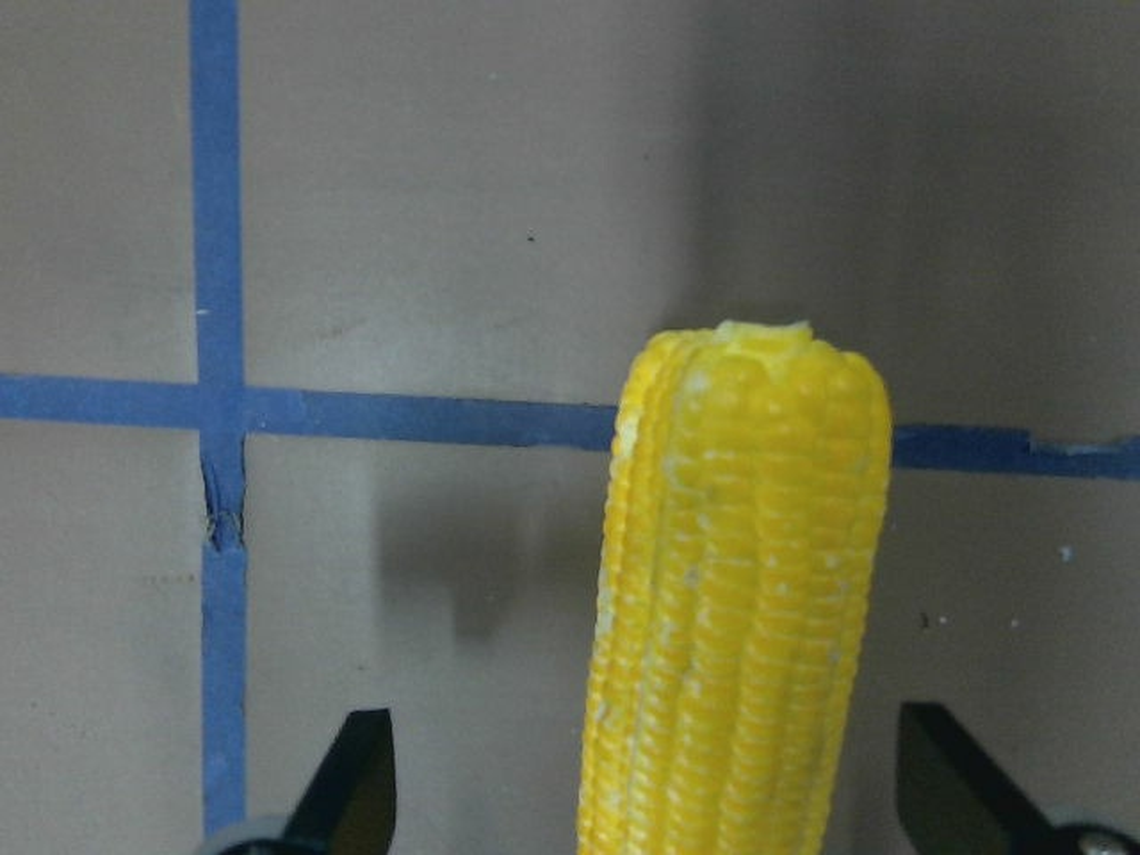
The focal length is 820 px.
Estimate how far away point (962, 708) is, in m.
0.189
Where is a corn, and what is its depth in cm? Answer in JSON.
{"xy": [750, 464], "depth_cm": 13.4}
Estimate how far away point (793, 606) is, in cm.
13.6
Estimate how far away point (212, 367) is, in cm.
17.8
